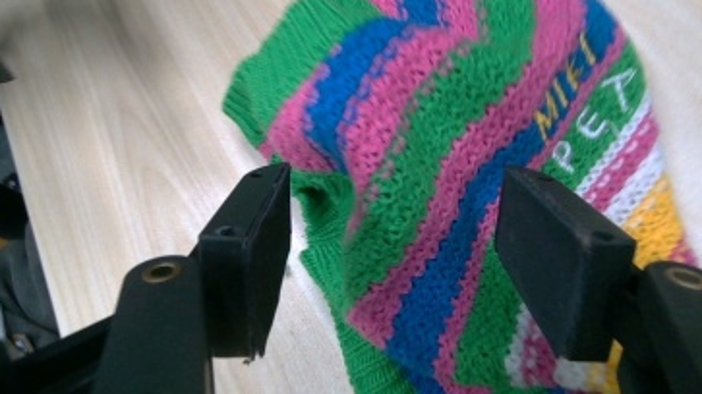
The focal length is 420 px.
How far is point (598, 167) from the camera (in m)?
0.132
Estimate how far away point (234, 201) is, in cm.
8.1
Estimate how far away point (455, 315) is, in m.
0.109
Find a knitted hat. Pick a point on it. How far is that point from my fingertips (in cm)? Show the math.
Where the fingertips would meet: pixel (386, 186), depth: about 11.2 cm
Knitted hat: pixel (445, 70), depth: about 12.8 cm
Forward = object depth - fingertip depth = 12.8 - 11.2 = 1.6 cm
Right of the fingertips: about 1.9 cm
Down from the fingertips: about -3.4 cm
Straight-line distance = sqrt(forward^2 + right^2 + down^2) = sqrt(1.6^2 + 1.9^2 + (-3.4)^2) = 4.2 cm
